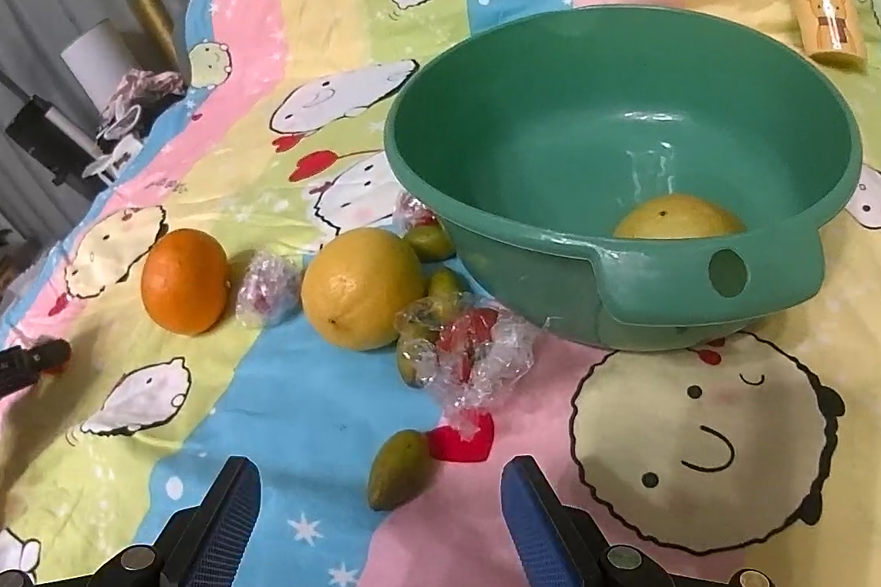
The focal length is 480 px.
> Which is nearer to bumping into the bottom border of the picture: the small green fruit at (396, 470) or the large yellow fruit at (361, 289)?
the small green fruit
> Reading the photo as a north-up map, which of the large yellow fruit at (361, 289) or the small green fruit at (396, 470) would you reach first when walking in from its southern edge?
the small green fruit
